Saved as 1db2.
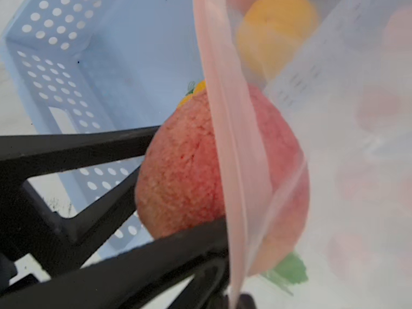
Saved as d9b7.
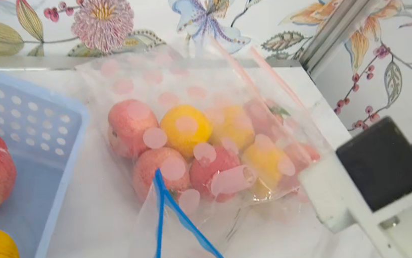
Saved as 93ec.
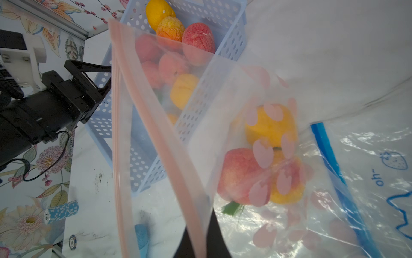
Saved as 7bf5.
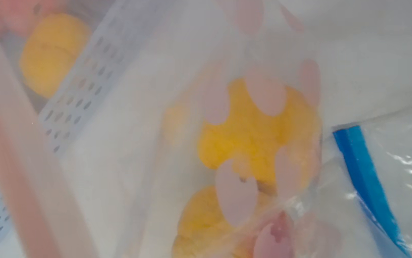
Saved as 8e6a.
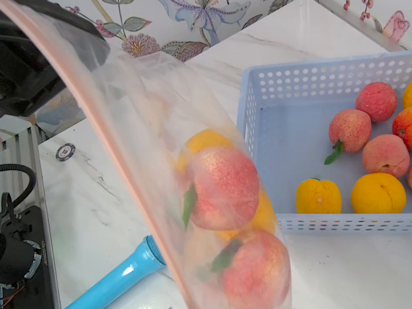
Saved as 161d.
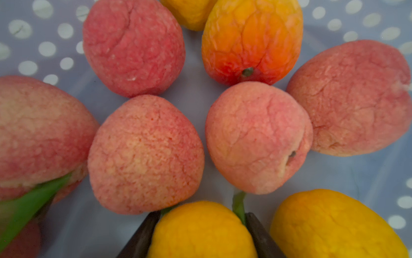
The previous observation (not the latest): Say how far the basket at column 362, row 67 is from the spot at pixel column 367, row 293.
Somewhere around 30.8cm.
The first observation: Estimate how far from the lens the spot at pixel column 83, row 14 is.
Approximately 38.1cm.
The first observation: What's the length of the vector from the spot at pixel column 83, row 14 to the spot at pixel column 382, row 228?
It comes to 33.9cm.
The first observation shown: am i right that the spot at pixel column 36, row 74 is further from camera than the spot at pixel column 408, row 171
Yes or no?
Yes.
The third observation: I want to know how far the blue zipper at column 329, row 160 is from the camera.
Around 20.0cm.
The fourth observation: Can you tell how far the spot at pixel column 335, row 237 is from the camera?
The spot at pixel column 335, row 237 sits about 25.6cm away.
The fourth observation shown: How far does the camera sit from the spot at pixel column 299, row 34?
Maybe 26.8cm.
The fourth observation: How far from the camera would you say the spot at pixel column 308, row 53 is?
The depth is 26.6cm.
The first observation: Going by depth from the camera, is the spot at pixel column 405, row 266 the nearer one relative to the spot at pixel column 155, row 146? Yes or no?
No.
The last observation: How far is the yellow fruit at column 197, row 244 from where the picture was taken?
Roughly 6.5cm from the viewpoint.
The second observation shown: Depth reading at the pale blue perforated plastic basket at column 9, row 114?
Roughly 31.0cm from the viewpoint.
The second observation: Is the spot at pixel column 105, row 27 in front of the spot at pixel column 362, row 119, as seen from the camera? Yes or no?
Yes.
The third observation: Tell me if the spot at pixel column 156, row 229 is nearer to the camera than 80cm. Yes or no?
Yes.
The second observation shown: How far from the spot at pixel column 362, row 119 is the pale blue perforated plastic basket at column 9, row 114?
About 64.7cm apart.
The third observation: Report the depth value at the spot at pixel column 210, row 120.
It's about 27.7cm away.
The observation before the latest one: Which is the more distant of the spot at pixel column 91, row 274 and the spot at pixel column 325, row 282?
The spot at pixel column 91, row 274 lies farther out.
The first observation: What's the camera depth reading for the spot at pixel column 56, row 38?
I'd say 38.8cm.
